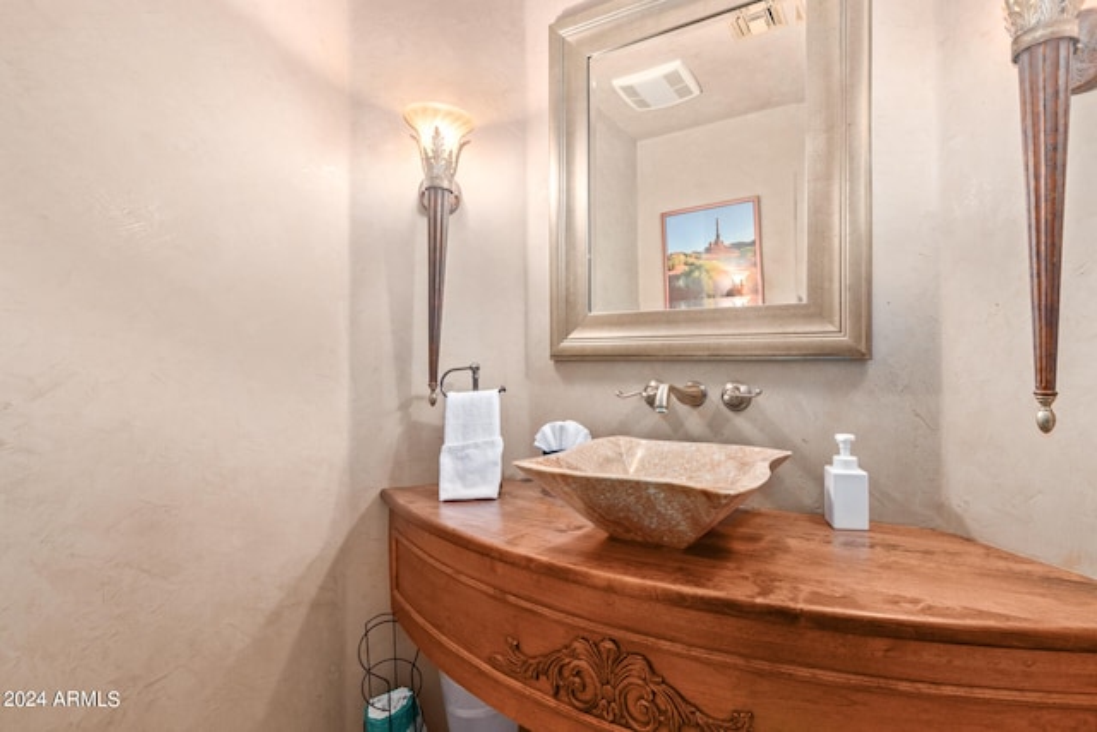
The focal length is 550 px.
the white soap dispenser longest visible dimension = 6 in.
bigger of the stone vessel sink and the white hand towel = The stone vessel sink.
the white soap dispenser breadth = 3 in.
length estimate for the wall sconce at (439, 201) = 27 in.
width (the white hand towel) = 5 in.
farther one between the stone vessel sink and the wall sconce at (439, 201) = The wall sconce.
nearer of the white soap dispenser and the white hand towel = The white soap dispenser.
